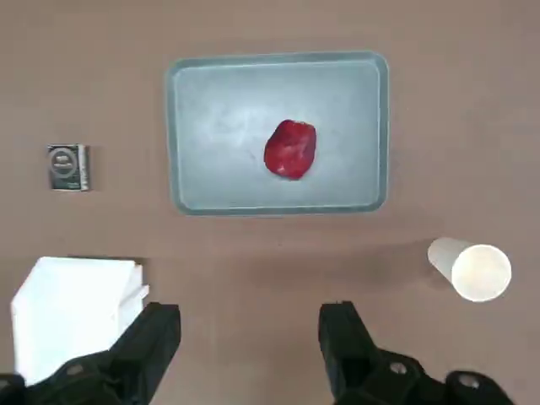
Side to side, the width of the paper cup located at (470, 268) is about 73 millimeters.
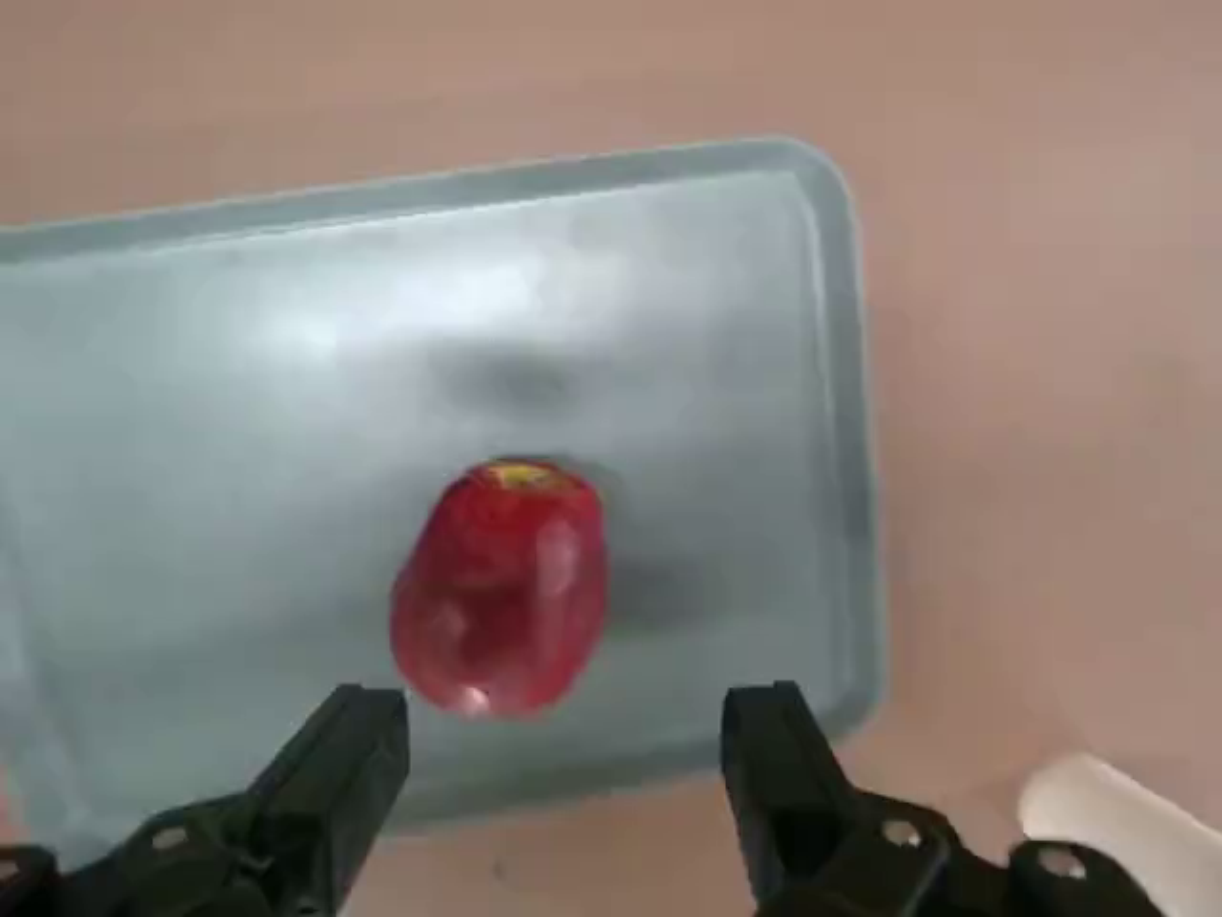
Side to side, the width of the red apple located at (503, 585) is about 71 millimeters.
